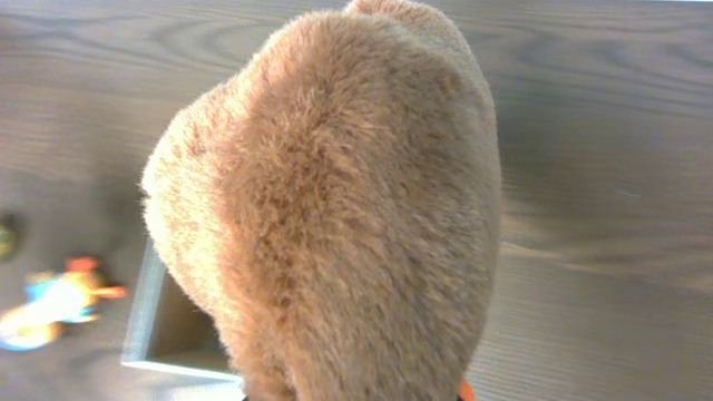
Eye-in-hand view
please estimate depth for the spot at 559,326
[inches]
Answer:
Maybe 14.1in.
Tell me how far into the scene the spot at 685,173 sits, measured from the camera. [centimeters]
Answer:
About 38.0cm.
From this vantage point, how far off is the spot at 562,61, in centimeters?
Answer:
Estimated at 43.6cm.
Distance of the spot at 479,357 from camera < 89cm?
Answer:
Yes
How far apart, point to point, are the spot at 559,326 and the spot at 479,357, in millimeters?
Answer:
85mm or so.
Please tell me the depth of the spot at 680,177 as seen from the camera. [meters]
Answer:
About 0.379m.
